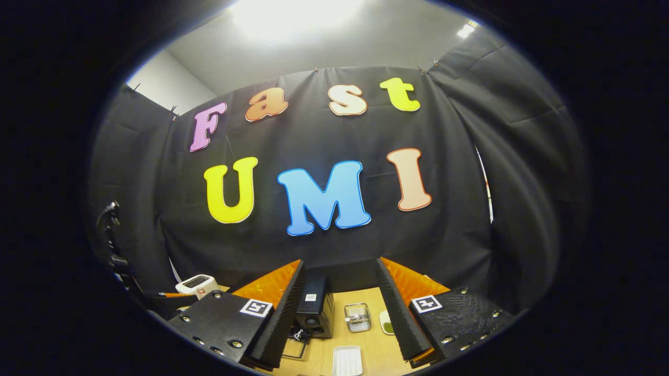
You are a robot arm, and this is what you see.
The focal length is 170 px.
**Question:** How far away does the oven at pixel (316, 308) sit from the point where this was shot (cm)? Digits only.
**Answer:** 31.3

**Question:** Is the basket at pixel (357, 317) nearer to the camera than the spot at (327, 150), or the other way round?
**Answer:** basket at pixel (357, 317)

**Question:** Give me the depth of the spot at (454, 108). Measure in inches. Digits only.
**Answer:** 25.7

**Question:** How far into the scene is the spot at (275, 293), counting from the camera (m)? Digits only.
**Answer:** 0.079

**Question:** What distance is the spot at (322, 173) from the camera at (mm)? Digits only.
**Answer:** 649

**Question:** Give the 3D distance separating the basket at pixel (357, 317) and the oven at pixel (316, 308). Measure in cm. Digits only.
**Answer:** 19.1

